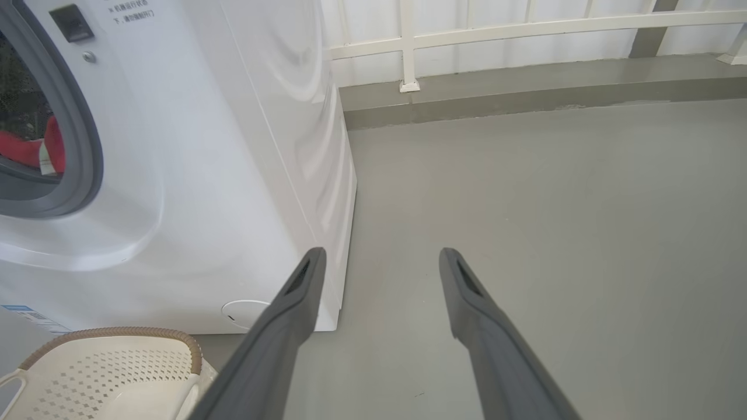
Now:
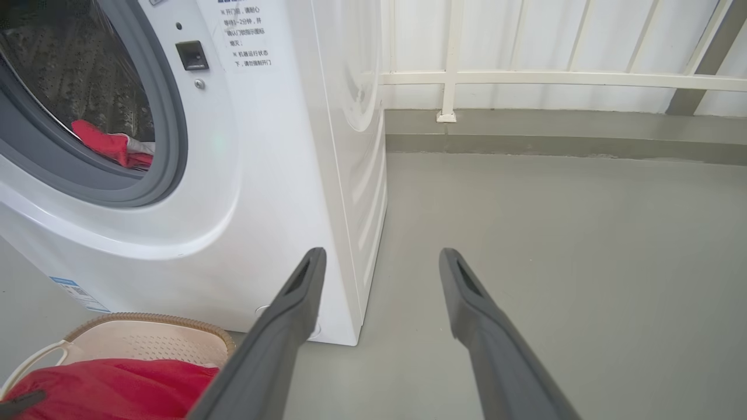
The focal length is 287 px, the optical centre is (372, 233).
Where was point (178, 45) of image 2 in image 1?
[53, 13]
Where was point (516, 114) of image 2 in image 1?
[480, 75]
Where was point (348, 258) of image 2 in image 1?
[307, 239]
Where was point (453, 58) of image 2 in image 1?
[407, 21]
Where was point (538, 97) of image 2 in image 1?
[500, 54]
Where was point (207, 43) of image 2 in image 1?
[82, 4]
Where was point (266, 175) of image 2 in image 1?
[187, 154]
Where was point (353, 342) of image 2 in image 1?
[332, 326]
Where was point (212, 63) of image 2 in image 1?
[94, 28]
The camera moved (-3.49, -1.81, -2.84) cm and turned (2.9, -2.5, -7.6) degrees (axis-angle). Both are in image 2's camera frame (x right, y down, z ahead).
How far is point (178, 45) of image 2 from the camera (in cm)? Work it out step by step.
Same point in image 1: (53, 13)
Lens distortion: too large to triangulate
Estimated depth ≈ 23.1 cm
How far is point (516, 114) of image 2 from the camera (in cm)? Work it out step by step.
Same point in image 1: (480, 75)
Lens distortion: small
With the camera's turn undone = (480, 75) rotated by (-2.9, 2.5, 7.6) degrees = (511, 107)
Disparity in y = 107 - 114 = -7 px, too small to triangulate
Estimated depth ≈ 112.4 cm
